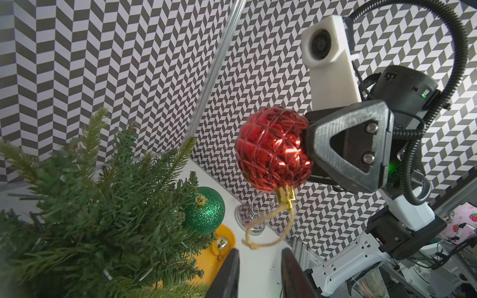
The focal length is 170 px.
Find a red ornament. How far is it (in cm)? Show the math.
Position in the image: (275, 165)
Opposite edges: (236, 152), (303, 146)
Size in pixels = sqrt((303 - 236)^2 + (152 - 146)^2) = 67 px
True size ≈ 4.4 cm
Depth = focal length * true size / size in pixels = 170 * 4.4 / 67 = 11.2 cm
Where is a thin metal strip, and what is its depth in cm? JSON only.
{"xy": [231, 30], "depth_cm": 68.6}
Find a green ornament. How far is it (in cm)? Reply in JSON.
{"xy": [206, 212], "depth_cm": 19.7}
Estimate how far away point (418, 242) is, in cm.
33.4
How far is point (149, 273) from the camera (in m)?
0.17
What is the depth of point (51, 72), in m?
0.35
